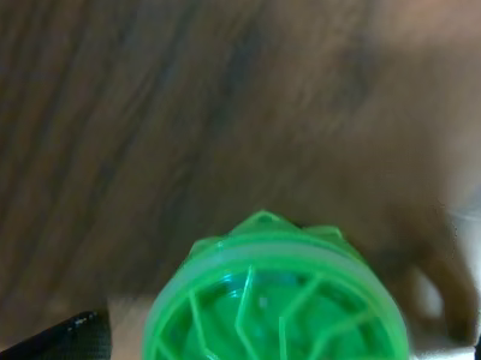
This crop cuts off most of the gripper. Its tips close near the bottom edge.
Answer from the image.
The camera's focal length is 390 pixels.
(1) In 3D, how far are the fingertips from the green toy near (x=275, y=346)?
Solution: About 0.023 m.
